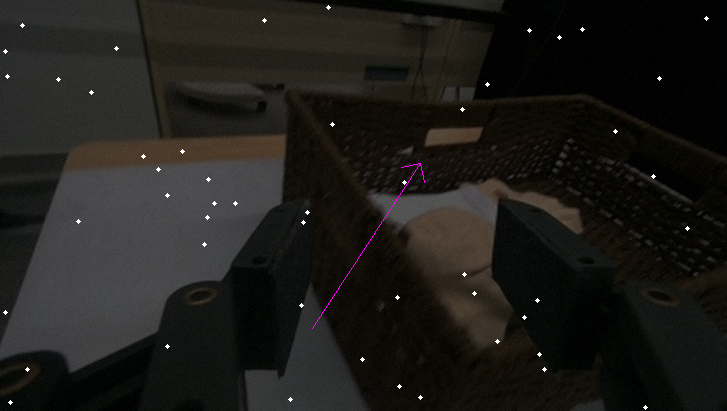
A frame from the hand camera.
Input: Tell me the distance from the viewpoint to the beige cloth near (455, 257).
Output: 29.2 cm
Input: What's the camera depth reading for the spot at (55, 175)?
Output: 123.9 cm
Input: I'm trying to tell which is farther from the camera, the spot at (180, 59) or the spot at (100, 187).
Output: the spot at (180, 59)
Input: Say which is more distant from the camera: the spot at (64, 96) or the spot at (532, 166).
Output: the spot at (64, 96)
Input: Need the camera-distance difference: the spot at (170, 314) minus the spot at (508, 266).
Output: -3.4 cm
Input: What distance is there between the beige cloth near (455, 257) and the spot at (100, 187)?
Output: 33.9 cm
